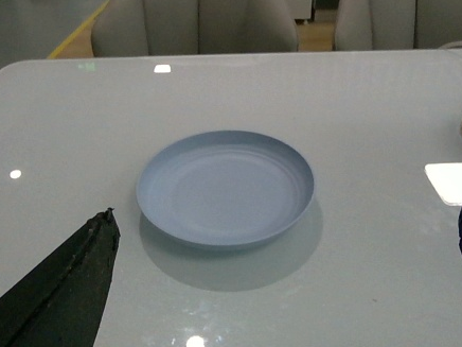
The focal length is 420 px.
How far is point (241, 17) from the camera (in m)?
1.00
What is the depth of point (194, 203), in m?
0.47
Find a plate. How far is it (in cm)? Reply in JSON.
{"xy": [219, 190], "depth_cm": 49.1}
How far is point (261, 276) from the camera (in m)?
0.39
